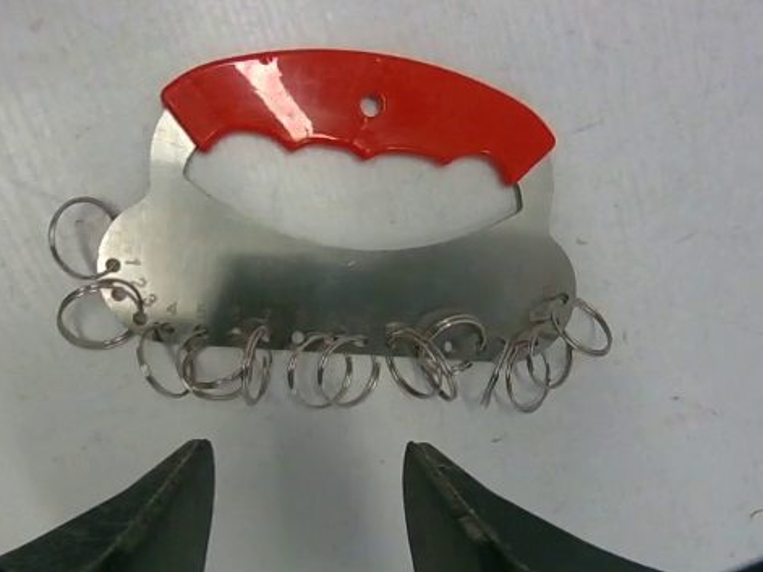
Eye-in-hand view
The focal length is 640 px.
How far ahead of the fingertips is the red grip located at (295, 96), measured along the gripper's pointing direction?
Estimated 0.096 m.

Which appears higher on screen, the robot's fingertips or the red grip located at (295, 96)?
The red grip located at (295, 96) is higher in the photo.

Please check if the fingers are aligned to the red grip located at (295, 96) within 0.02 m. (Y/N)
N

